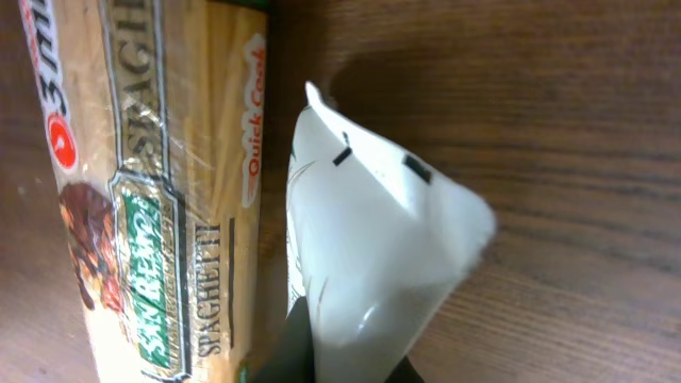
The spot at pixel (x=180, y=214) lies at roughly 10.1 cm from the camera.
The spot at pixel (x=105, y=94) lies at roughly 9.5 cm from the camera.
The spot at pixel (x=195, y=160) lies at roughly 9.6 cm from the camera.
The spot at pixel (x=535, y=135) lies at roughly 8.5 cm from the camera.
